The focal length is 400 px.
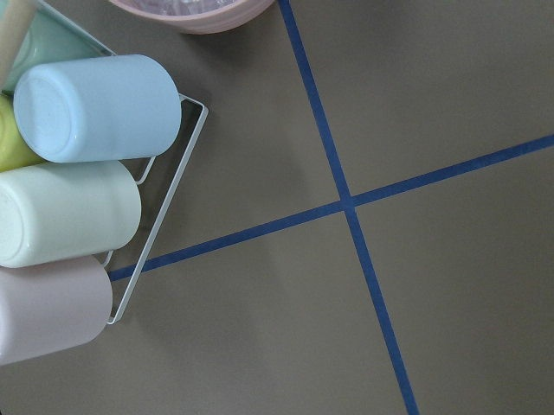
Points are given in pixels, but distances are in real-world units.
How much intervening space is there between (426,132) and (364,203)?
8.5 centimetres

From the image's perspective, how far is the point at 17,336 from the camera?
24.5 cm

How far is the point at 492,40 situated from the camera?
361 mm

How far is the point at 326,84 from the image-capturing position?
0.376 meters

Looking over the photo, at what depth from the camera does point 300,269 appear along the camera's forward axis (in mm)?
380

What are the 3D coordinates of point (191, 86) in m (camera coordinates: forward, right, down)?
(0.388, -0.083, -0.119)

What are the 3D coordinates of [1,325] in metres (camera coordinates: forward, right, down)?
(0.240, -0.166, 0.069)

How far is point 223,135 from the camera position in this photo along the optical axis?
15.19 inches

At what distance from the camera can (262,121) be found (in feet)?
1.253

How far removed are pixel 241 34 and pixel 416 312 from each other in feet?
1.011

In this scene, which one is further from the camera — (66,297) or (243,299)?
(243,299)

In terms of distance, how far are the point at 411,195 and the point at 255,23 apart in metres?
0.218

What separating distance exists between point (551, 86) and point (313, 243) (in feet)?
0.835

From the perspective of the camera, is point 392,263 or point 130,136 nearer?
point 130,136

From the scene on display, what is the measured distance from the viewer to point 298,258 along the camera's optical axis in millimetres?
380

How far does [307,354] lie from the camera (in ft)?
1.245

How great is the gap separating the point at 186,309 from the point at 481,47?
0.366 m

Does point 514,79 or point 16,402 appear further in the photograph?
point 16,402

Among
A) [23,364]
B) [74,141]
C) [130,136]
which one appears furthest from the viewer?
[23,364]

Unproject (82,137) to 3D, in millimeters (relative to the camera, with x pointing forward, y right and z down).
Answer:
(242, -117, -44)

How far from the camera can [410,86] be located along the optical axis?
0.368 metres

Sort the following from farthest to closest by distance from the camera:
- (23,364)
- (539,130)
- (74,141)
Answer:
(23,364) > (539,130) > (74,141)

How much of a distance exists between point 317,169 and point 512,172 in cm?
17.5
